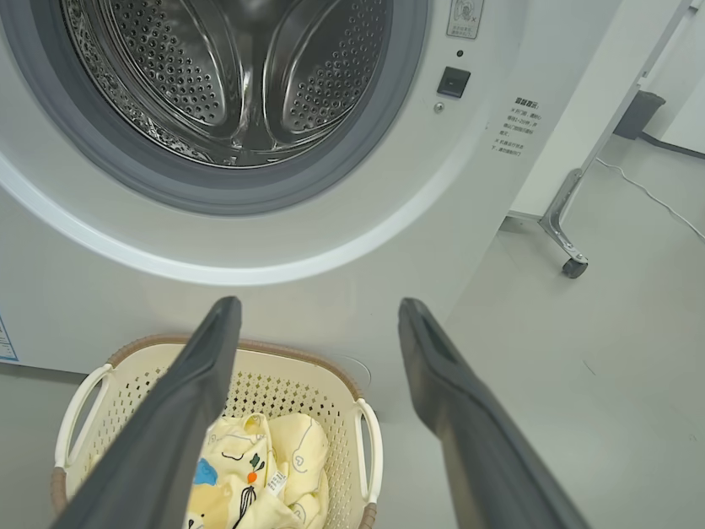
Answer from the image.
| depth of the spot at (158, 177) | 37.8 cm. |
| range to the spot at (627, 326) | 103.7 cm. |
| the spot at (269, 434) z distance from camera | 47.5 cm. |
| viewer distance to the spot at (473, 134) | 36.3 cm. |
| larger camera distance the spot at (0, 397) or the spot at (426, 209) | The spot at (0, 397). |
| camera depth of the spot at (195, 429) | 7.6 cm. |
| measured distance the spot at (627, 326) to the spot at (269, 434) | 93.6 cm. |
